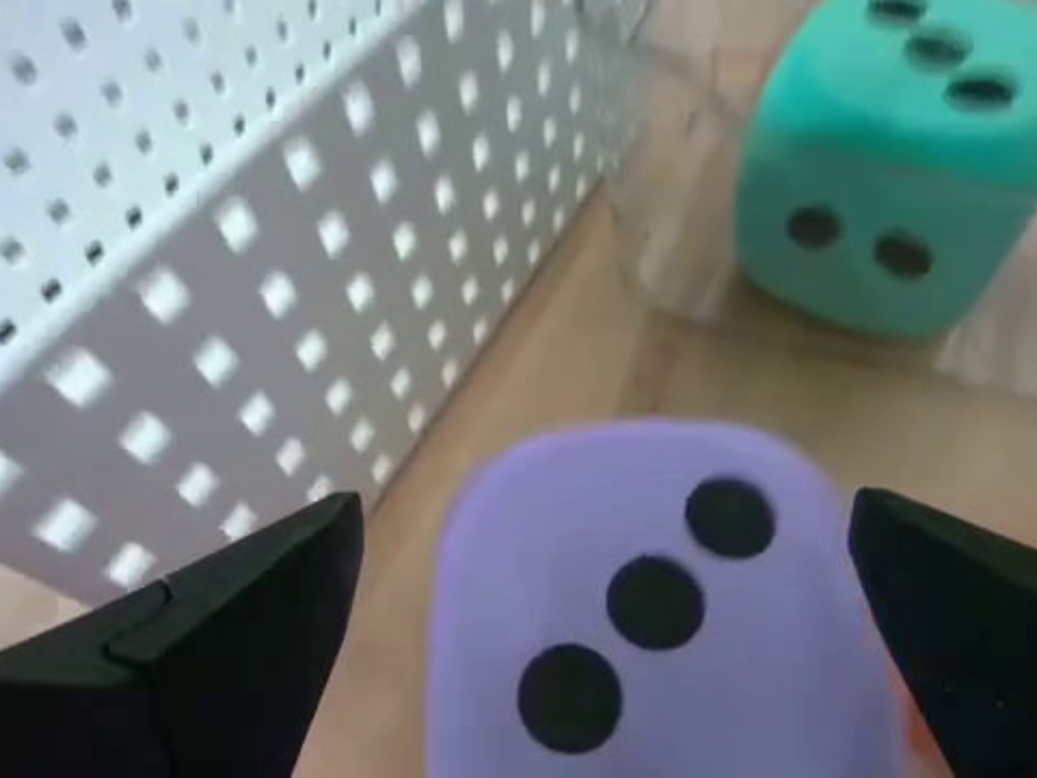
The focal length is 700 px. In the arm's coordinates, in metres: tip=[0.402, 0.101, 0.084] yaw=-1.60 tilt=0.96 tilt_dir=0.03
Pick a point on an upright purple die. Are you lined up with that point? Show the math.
Upright purple die: at (651, 595)
Spot straight below the gripper: (614, 569)
Gap right in the image ≈ 0.006 m
Gap up in the image ≈ -0.005 m
Image right, in the arm's axes = (cos(yaw), sin(yaw)) = (cos(-1.60), sin(-1.60)) = (-0.029, -1.000)
Image up, in the arm's axes = (-sin(yaw), cos(yaw)) = (1.000, -0.029)
Move = gap right × image right + gap up × image up = 0.006 × (-0.029, -1.000) + (-0.005) × (1.000, -0.029) = (-0.005, -0.006) m
Goal = tip + move = (0.402, 0.101) + (-0.005, -0.006) = (0.397, 0.095) m
Length of the move = √((-0.005)² + (-0.006)²) = 0.008 m
Lined up (within 0.02 m)? 0.008 < 0.02, so yes
